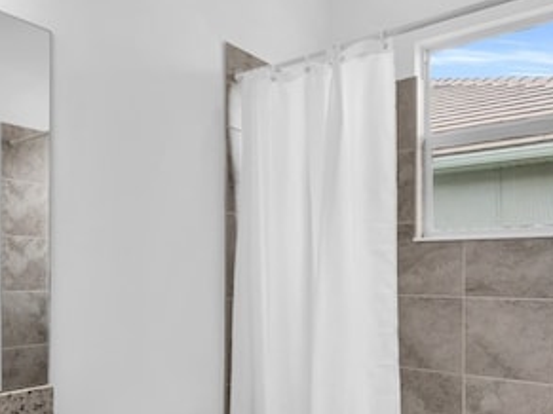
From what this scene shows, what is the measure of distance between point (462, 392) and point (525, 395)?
0.67ft

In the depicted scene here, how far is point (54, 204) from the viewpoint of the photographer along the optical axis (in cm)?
149

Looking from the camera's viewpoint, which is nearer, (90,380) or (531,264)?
(90,380)

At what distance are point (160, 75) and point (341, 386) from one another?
3.76 feet

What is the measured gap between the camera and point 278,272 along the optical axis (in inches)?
78.9

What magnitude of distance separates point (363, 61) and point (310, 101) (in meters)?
0.19

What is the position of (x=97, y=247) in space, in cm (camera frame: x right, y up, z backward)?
(-52, -12, -161)

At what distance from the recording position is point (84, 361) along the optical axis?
1.54m

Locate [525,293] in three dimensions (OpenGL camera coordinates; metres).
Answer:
(0.85, -0.32, -2.27)

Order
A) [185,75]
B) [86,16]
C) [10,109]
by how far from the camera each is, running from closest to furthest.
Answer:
1. [10,109]
2. [86,16]
3. [185,75]

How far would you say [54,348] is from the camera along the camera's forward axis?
1447mm

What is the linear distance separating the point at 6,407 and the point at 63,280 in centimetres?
38

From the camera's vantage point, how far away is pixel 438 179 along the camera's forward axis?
2.58 meters

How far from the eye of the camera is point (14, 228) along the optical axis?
53.5 inches

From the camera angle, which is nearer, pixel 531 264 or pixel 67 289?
pixel 67 289

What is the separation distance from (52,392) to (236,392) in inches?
32.2

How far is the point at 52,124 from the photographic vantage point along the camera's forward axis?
150cm

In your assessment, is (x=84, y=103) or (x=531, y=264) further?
(x=531, y=264)

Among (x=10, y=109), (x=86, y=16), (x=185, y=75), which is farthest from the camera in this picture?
(x=185, y=75)

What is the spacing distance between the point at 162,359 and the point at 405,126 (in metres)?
1.42

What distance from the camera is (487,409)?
2286 mm

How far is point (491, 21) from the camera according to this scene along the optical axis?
2.55m

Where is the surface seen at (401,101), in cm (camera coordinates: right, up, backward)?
(48, 42, -261)
